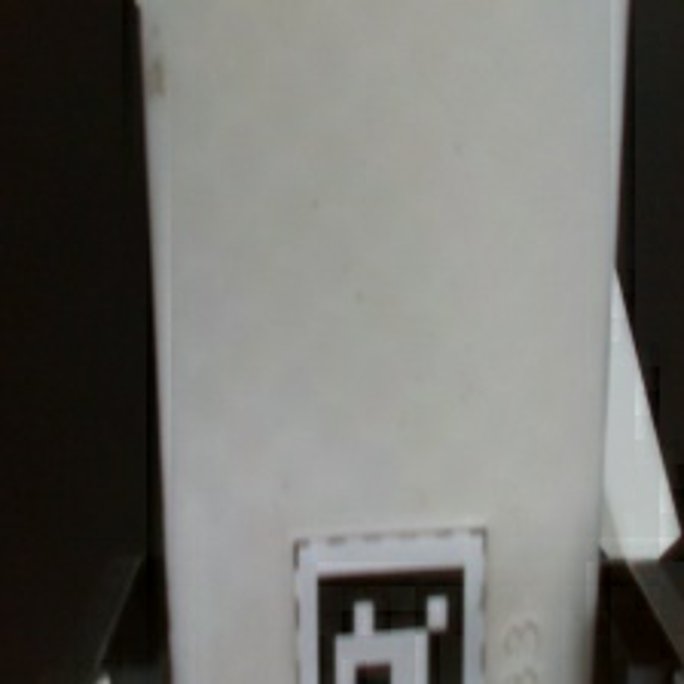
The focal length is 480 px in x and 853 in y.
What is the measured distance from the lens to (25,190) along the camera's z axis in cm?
21.4

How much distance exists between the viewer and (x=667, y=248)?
22.7 cm

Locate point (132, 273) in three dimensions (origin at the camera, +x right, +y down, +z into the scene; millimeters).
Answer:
(-98, -16, 221)

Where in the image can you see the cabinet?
(367, 276)

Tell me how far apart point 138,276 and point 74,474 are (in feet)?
0.20

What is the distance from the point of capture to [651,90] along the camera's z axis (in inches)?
8.74

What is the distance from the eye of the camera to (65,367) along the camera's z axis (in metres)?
0.22

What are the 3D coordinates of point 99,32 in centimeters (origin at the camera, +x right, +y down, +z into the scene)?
(-10.8, -7.5, 21.1)

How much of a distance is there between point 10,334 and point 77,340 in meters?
0.03

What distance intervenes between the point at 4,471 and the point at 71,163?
89 millimetres

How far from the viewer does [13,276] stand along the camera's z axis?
217 mm

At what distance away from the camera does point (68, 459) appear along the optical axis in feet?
0.75

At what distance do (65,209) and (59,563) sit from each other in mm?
95

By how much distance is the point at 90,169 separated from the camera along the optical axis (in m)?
0.22

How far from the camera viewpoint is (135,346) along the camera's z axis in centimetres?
22.4
